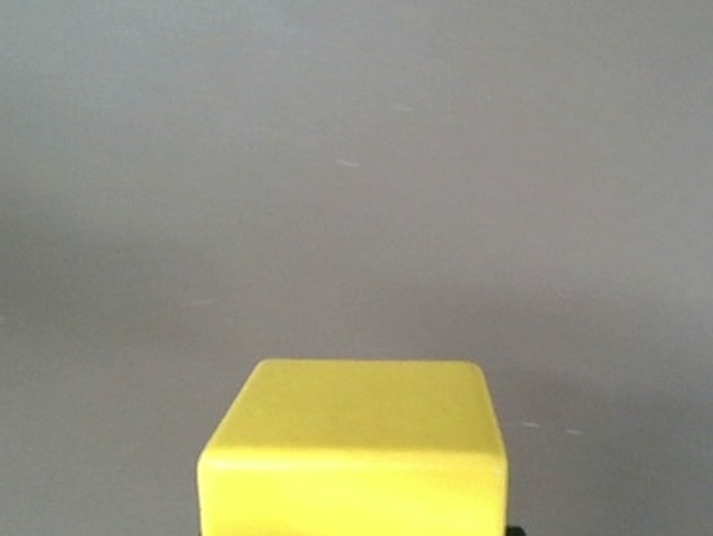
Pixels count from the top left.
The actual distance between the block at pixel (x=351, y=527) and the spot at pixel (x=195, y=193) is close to 10.1 in.
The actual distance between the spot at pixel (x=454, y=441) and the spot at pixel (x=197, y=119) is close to 10.2 in.
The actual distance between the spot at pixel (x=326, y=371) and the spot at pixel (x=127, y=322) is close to 9.0 in.
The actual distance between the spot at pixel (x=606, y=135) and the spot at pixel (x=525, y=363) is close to 4.4 in.
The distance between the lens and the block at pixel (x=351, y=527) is 4.8 in.
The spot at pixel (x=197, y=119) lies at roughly 13.7 in from the camera.
